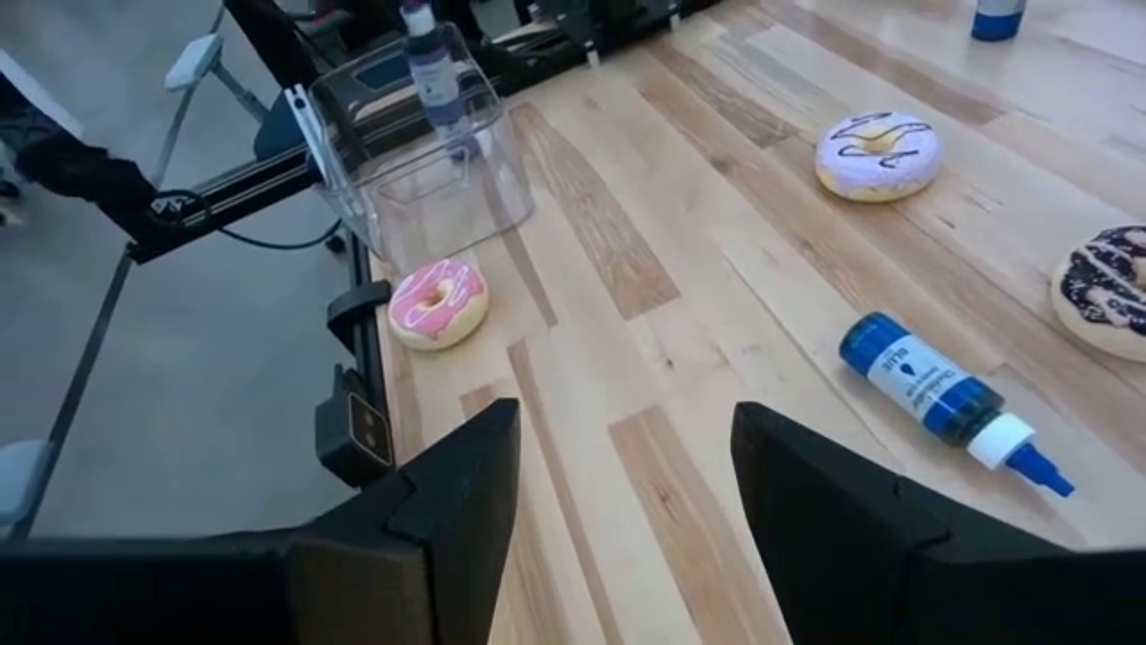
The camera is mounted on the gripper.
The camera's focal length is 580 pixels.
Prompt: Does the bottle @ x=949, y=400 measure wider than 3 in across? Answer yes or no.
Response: No

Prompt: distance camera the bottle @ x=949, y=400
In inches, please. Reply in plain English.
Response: Depth: 11 in.

